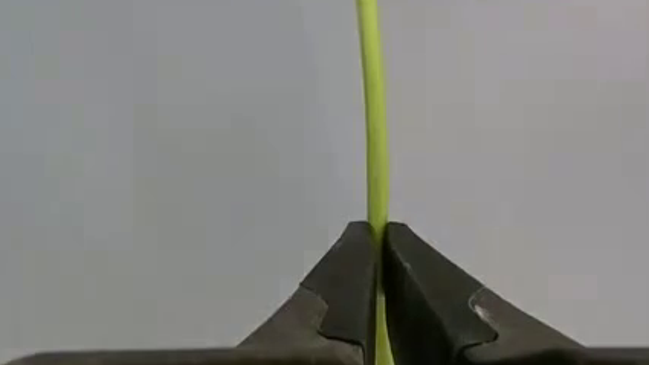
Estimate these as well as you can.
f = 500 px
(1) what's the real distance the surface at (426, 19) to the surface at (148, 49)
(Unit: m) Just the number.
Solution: 0.129
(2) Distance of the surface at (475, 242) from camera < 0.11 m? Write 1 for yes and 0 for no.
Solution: 0
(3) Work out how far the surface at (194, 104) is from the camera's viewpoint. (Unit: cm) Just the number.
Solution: 20.2
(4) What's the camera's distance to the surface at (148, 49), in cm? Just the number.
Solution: 19.8
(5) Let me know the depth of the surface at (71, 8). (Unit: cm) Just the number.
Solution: 19.0
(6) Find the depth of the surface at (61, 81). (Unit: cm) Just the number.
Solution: 18.8
